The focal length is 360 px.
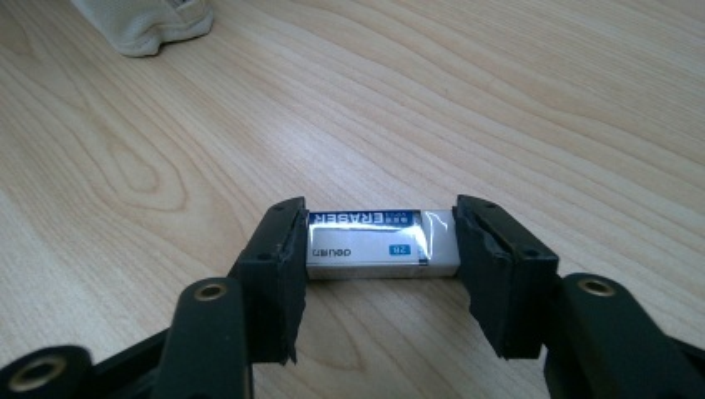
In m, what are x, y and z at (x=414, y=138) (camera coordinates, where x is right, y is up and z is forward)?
(0.024, 0.023, 0.136)

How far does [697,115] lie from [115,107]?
0.23m

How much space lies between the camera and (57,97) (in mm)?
148

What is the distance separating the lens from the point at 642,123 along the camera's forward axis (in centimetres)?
14.1

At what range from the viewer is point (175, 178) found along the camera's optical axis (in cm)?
12.7

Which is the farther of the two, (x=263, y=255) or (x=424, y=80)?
(x=424, y=80)

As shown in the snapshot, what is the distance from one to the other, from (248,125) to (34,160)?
7.8 cm

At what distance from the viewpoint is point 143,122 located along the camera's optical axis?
140 mm

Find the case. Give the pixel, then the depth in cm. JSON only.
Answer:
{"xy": [145, 25], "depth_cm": 14.9}

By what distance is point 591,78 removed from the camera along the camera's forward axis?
0.503 ft

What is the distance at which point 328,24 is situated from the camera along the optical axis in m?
0.17

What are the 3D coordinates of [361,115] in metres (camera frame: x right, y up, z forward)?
(0.004, 0.033, 0.143)

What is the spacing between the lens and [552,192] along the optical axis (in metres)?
0.12

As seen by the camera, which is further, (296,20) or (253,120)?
(296,20)

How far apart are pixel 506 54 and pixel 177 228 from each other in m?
0.15

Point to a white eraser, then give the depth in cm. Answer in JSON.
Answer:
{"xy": [383, 243], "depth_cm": 9.0}

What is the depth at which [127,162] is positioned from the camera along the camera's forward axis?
0.428ft

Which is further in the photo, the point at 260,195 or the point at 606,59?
the point at 606,59

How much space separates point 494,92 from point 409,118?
0.04m
